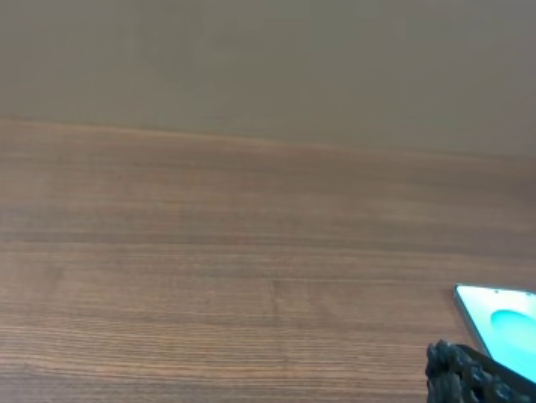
Measure the sideways offset of the phone from the jaws. Tell me briefly.
Roughly 22.5 cm right.

How far is the phone from where the picture was taken? Tell me briefly.
That's 35.5 cm.

